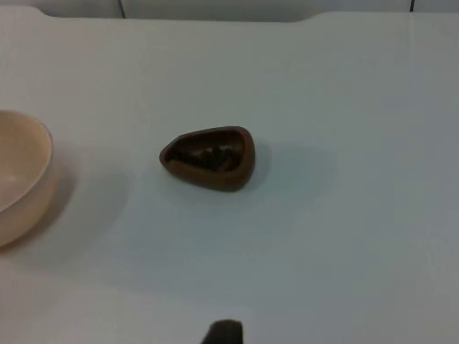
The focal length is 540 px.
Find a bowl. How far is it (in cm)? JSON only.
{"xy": [20, 204], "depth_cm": 45.3}
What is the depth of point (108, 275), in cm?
47.3
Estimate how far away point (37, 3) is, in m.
0.775
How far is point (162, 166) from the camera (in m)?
0.556
